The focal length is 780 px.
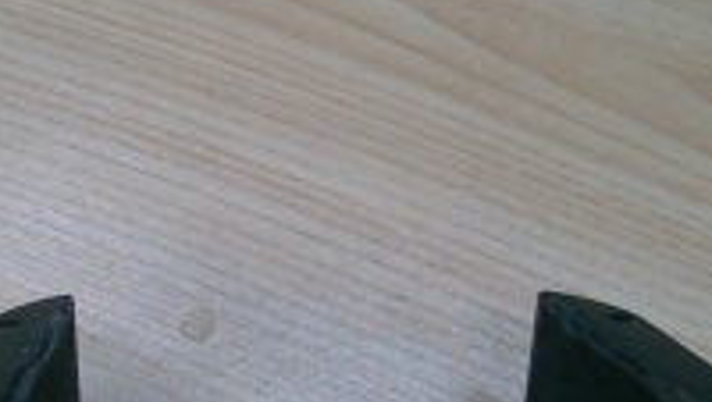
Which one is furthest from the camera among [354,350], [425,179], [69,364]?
[425,179]

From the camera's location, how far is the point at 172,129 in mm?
135

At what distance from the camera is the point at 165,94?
5.52 inches

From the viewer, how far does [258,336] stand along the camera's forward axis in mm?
113

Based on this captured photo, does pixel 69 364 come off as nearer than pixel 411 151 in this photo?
Yes

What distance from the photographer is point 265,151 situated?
0.135m

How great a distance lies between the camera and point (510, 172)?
13.8cm

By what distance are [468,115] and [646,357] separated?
0.076 meters

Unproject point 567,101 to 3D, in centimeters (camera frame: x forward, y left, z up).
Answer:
(15.0, -3.7, 1.7)

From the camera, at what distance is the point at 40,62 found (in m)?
0.142

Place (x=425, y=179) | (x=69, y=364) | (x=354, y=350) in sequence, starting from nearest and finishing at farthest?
(x=69, y=364) → (x=354, y=350) → (x=425, y=179)

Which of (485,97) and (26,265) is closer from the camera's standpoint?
(26,265)

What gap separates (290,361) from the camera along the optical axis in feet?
0.367

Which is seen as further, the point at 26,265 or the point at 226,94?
the point at 226,94

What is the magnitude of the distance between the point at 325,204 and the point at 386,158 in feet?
0.049

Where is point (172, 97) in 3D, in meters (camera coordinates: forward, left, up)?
(0.140, 0.033, 0.019)

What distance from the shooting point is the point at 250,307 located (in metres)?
0.116

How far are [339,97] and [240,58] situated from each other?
0.067 feet

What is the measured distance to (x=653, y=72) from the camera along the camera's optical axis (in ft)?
0.516

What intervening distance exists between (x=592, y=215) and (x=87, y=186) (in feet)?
0.275

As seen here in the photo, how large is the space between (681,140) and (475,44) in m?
0.040

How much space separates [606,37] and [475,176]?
46mm

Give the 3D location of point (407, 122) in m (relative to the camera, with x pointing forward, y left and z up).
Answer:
(0.143, -0.008, 0.014)
